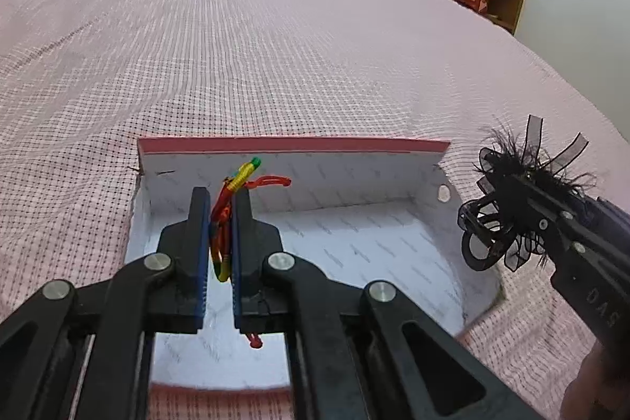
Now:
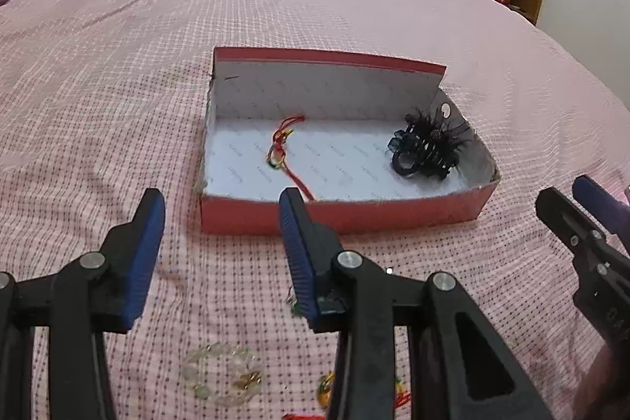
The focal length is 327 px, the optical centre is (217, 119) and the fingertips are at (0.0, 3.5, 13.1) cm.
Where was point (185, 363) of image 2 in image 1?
out of view
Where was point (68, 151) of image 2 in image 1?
out of view
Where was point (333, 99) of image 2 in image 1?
[302, 185]
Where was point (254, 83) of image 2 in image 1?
[196, 176]
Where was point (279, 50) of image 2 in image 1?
[227, 139]
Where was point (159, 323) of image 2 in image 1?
out of view
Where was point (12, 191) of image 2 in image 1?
out of view
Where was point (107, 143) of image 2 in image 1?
[16, 261]
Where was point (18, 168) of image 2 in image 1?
out of view
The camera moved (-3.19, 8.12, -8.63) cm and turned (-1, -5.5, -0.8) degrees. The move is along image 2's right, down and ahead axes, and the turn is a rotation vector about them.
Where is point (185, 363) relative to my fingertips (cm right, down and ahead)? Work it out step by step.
Same point in image 1: out of view, so can't triangulate
Depth ≈ 15.7 cm
Right of the camera ≈ -2.0 cm
Down from the camera ≈ 14.8 cm
Offset = (right, down, depth) - fingertips = (-2.0, 14.8, 15.7) - (0.0, 3.5, 13.1) = (-2.0, 11.3, 2.6) cm
Would the fingertips close on that exact spot? no
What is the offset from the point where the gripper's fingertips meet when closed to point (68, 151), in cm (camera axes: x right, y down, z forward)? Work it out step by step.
Same point in image 1: out of view, so can't triangulate
Depth ≈ 29.2 cm
Right of the camera ≈ -14.5 cm
Down from the camera ≈ 3.1 cm
Offset = (right, down, depth) - fingertips = (-14.5, 3.1, 29.2) - (0.0, 3.5, 13.1) = (-14.5, -0.4, 16.1) cm
Would the fingertips close on that exact spot? no
